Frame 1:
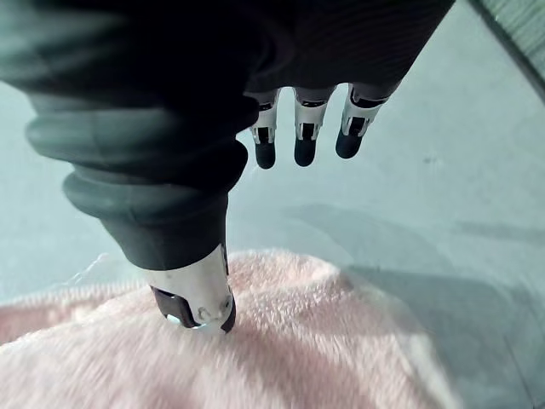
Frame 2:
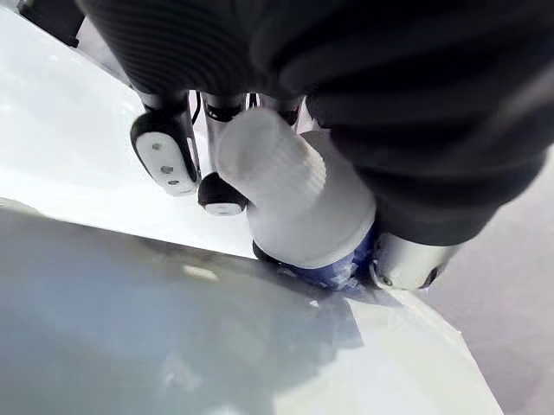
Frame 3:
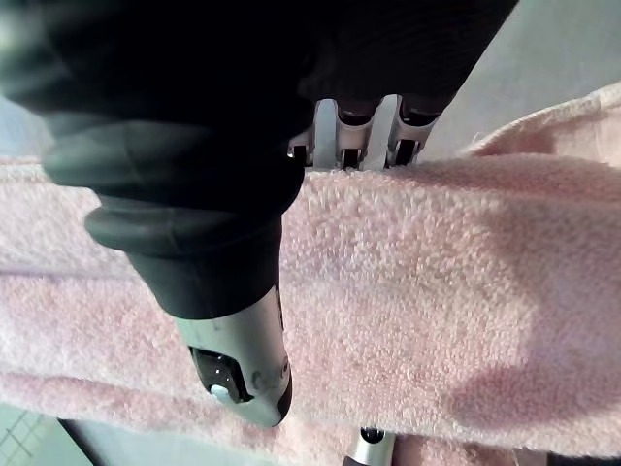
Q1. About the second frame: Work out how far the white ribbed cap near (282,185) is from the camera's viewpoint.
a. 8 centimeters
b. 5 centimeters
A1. a.

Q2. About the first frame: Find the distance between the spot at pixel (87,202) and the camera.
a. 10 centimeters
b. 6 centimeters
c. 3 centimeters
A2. b.

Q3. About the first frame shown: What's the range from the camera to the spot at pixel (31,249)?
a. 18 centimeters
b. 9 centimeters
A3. a.

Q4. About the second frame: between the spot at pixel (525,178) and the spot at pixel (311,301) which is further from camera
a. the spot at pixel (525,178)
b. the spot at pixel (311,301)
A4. b.

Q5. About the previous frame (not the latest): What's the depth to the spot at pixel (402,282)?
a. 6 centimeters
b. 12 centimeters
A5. b.

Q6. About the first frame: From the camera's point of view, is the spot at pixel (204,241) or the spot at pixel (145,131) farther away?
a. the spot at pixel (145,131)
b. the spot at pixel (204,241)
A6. b.

